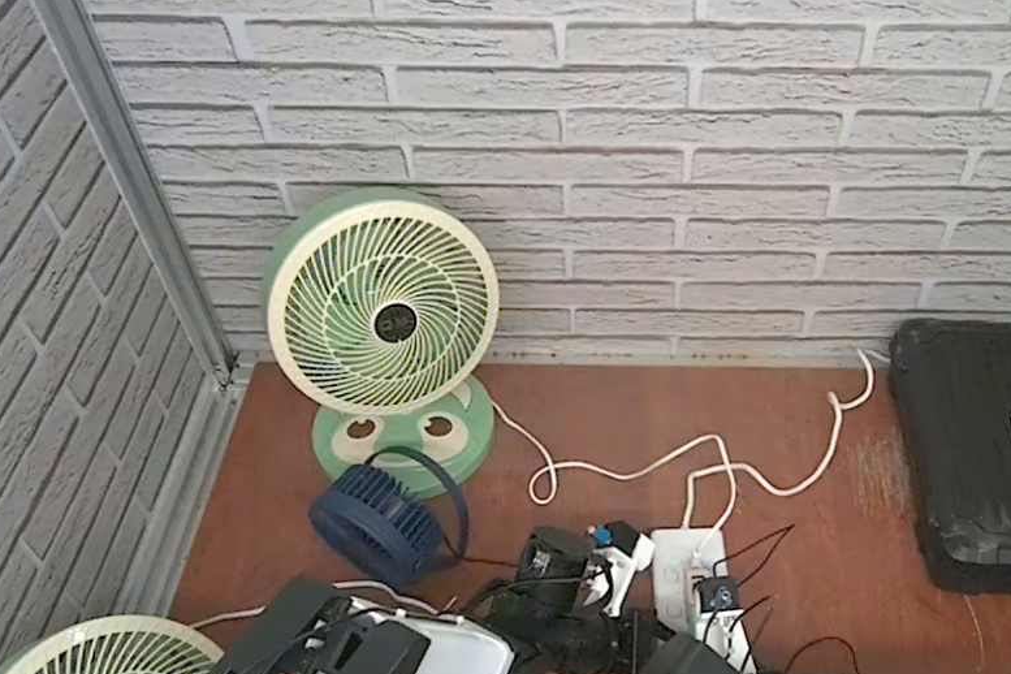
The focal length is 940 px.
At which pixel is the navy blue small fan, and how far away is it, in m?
(376, 527), 0.923 m
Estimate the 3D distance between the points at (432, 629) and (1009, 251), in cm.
86.4
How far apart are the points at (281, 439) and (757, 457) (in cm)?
57.9
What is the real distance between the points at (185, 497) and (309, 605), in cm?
69.0
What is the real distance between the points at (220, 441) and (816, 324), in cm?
76.6
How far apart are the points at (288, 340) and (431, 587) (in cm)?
29.8
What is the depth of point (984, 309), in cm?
119.3
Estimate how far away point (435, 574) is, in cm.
102.6
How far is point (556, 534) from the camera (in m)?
0.827
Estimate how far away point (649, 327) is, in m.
1.227
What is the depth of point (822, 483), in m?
1.110
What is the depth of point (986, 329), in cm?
117.6
